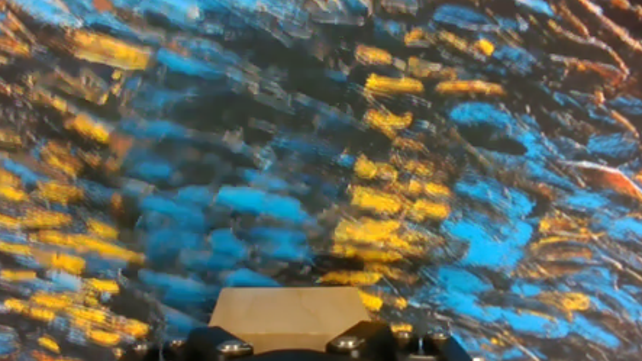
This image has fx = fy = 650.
| depth of the point at column 423, row 267 | 28.6 cm |
| depth of the point at column 331, row 226 | 28.2 cm |
| depth of the point at column 39, row 90 | 27.0 cm |
| depth of the point at column 519, row 344 | 29.3 cm |
| depth of the point at column 600, row 171 | 28.7 cm |
| depth of the point at column 23, row 192 | 27.4 cm |
| line length the point at column 331, row 226 to the point at column 176, row 297 | 7.4 cm |
